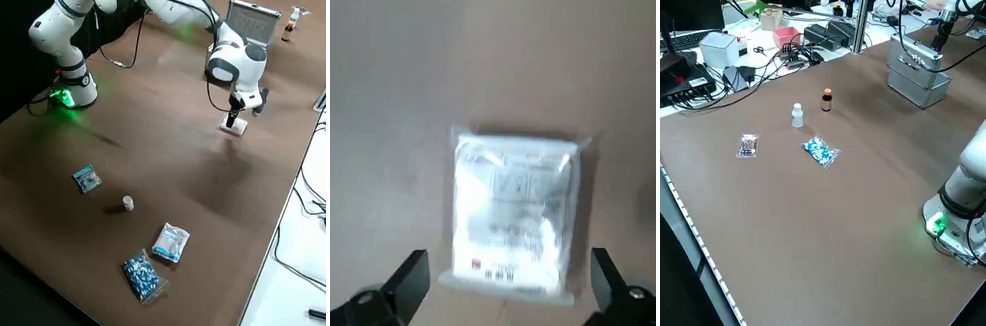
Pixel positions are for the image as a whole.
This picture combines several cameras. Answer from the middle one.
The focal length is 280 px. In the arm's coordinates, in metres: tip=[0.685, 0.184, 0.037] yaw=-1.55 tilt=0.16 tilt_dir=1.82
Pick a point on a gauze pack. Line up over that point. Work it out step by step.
Gauze pack: pixel (512, 210)
Going straight down, the gripper lands at: (518, 238)
Offset right in the image ≈ -0.004 m
Offset up in the image ≈ 0.018 m
Image right, in the arm's axes = (cos(yaw), sin(yaw)) = (cos(-1.55), sin(-1.55)) = (0.021, -1.000)
Image up, in the arm's axes = (-sin(yaw), cos(yaw)) = (1.000, 0.021)
Move = offset right × image right + offset up × image up = -0.004 × (0.021, -1.000) + 0.018 × (1.000, 0.021) = (0.018, 0.004) m
Goal = tip + move = (0.685, 0.184) + (0.018, 0.004) = (0.703, 0.188) m
Distance to move = √(0.018² + 0.004²) = 0.018 m
Already lined up (within 0.02 m)? 0.018 < 0.02, so yes
